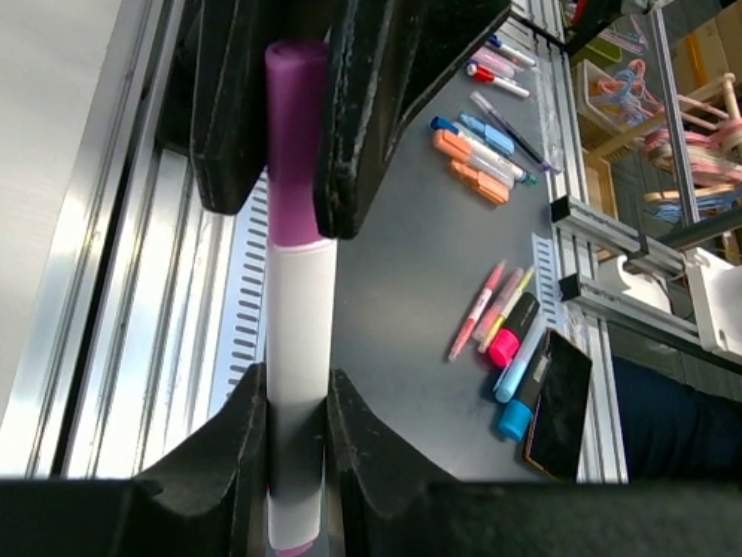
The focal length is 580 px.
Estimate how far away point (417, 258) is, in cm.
59.1
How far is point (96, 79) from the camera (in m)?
0.474
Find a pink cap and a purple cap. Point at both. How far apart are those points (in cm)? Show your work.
Pink cap: at (504, 347), depth ≈ 59.3 cm
Purple cap: at (295, 63), depth ≈ 7.7 cm
Offset in the image plane ≈ 21.7 cm
Depth offset = 59.3 - 7.7 = 51.6 cm
Total distance = sqrt(offset in the image plane^2 + depth offset^2) = sqrt(21.7^2 + 51.6^2) = 56.0 cm
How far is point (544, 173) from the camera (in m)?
0.758
